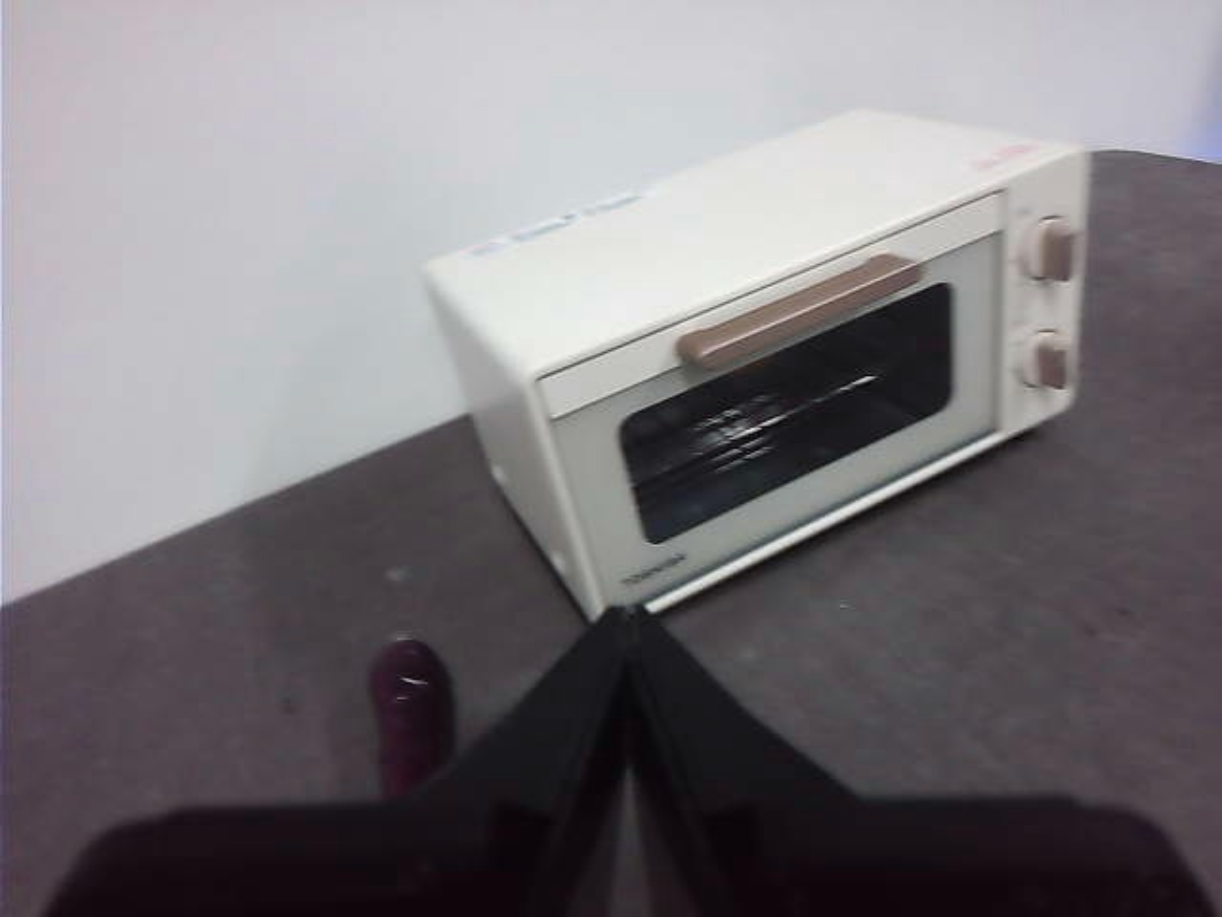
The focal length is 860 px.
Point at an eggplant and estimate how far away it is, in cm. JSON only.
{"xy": [411, 703], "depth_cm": 49.1}
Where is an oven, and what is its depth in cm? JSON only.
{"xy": [764, 344], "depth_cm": 42.7}
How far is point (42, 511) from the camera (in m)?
0.715
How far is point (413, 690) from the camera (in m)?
0.497
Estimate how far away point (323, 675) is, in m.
0.583
